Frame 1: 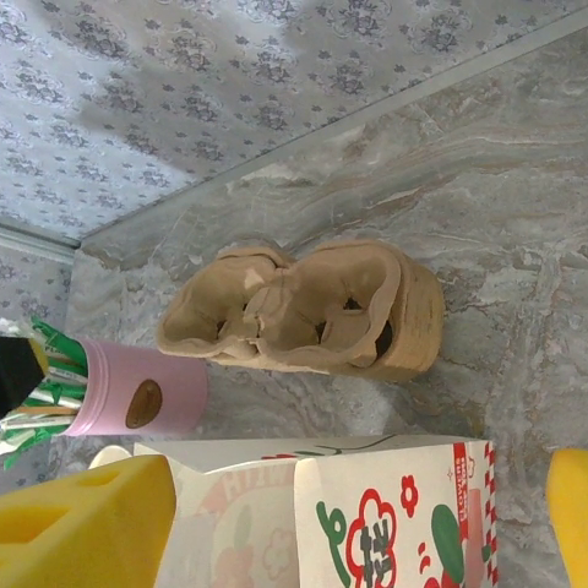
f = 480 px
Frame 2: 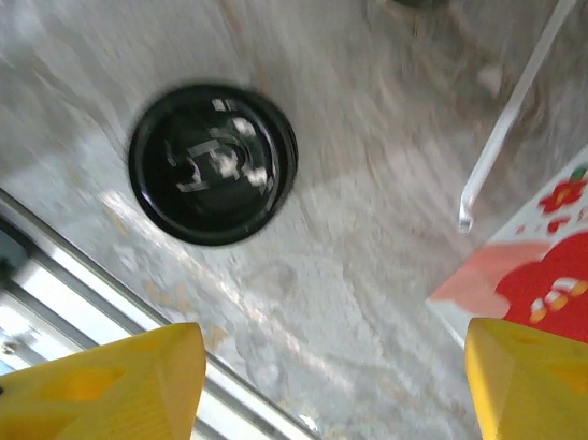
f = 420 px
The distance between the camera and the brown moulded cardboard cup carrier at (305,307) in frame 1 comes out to 38.2 cm.
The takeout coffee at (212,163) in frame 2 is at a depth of 24.0 cm.
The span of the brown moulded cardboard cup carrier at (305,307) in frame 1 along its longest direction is 23.5 cm.
